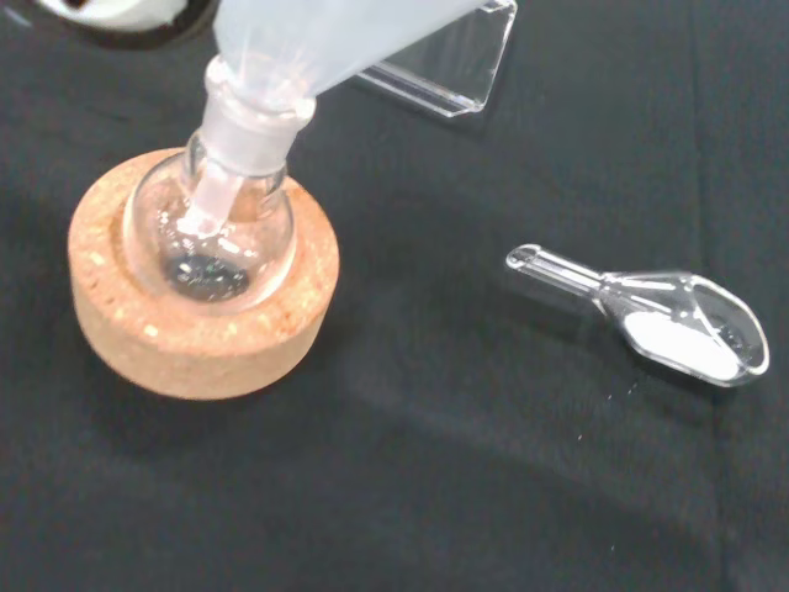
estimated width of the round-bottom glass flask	5 cm
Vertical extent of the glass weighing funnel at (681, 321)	3 cm
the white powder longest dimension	5 cm
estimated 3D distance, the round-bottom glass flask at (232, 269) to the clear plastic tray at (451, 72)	19 cm
